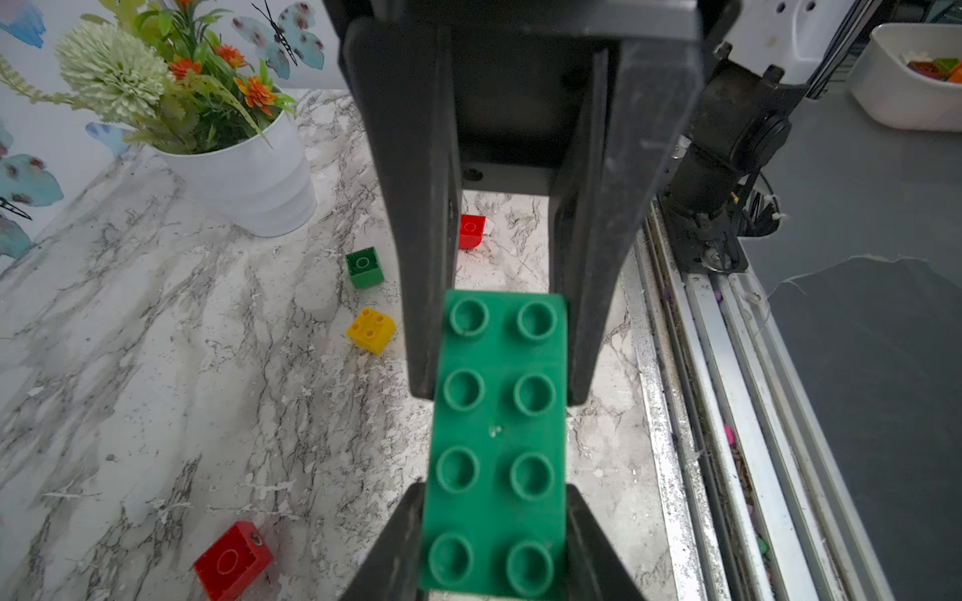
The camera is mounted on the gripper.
1. Towing the small green brick at (492, 531) and the yellow brick at (372, 328) away from the lens together, is the yellow brick at (372, 328) the trailing one?
no
2. Suppose a sound pulse were emitted from the camera. Which would it hit later, the yellow brick at (372, 328) or the small green brick at (492, 531)?
the yellow brick
